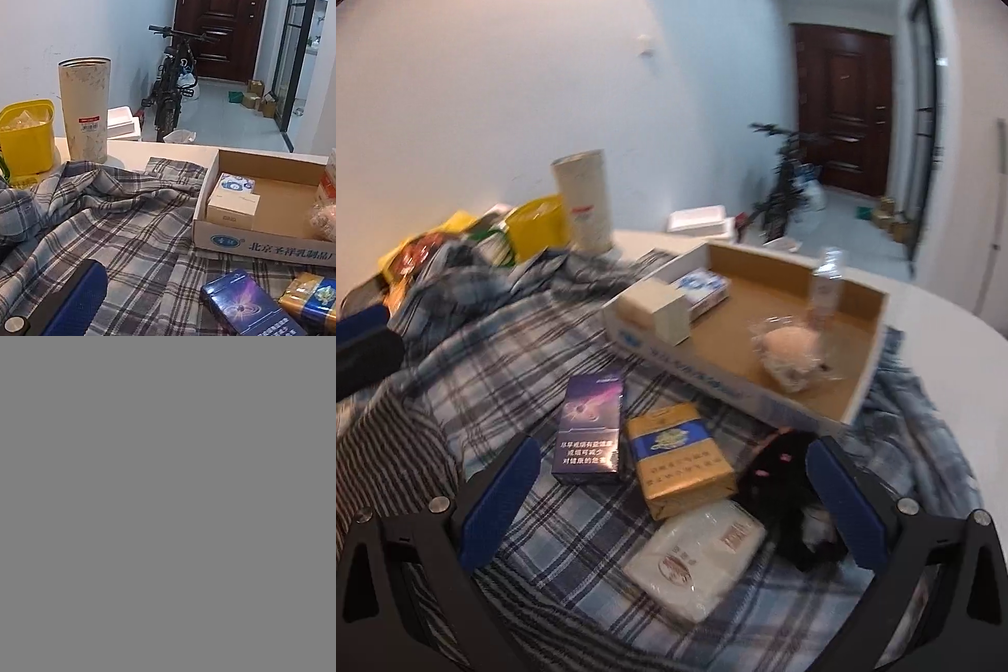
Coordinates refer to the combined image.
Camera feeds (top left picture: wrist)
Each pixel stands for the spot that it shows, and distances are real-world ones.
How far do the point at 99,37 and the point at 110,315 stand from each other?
1.555 meters

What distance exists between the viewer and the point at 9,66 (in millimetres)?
811

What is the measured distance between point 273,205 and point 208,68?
395.1 centimetres

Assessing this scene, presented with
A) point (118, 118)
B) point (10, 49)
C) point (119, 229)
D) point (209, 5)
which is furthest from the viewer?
point (209, 5)

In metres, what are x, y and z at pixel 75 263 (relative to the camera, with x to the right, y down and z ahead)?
(-0.106, 0.102, 0.304)

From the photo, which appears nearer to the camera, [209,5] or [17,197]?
[17,197]

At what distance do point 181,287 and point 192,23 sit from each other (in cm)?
409.1

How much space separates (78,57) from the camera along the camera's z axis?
51.22 inches

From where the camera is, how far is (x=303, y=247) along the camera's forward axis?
0.923ft

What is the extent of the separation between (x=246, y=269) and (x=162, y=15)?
3.287 meters

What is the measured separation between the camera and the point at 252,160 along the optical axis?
1.469 ft

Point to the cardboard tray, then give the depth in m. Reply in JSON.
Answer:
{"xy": [294, 249], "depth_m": 0.287}

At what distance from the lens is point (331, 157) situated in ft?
1.164

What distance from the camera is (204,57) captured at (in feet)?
13.040

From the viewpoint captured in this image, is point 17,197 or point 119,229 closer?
point 17,197

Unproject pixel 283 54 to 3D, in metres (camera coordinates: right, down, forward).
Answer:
(1.151, -1.199, 2.742)

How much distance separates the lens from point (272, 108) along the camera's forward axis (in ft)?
9.472

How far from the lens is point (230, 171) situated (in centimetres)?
46.5
